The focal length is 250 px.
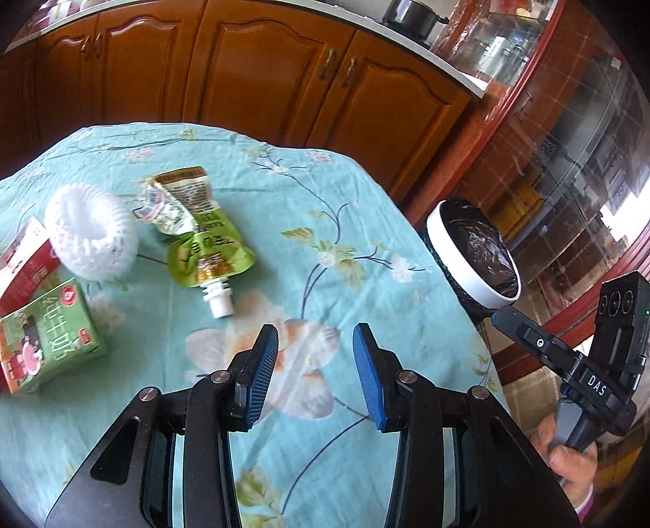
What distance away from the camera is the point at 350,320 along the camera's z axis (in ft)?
0.665

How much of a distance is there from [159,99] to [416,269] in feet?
3.026

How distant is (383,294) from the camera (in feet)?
0.764

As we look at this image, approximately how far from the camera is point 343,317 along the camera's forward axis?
0.202 meters

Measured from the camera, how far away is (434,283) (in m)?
0.269

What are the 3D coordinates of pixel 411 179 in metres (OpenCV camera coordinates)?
(0.386, -0.341, 0.888)

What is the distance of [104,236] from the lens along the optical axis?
0.121 m

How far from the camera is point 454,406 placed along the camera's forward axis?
5.9cm

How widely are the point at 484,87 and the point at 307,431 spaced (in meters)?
0.988

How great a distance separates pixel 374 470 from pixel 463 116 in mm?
1025

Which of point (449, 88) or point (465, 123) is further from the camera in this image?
point (465, 123)

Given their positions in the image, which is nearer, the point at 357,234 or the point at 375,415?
the point at 375,415

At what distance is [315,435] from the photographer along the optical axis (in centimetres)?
13.7

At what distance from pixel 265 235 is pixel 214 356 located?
0.397 feet

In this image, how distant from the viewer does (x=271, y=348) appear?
0.332 ft

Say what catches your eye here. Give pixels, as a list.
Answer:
- dark pot (410,14)

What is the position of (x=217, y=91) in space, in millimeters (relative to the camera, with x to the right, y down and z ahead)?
(-301, -555, 613)

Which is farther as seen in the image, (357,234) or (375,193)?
(375,193)
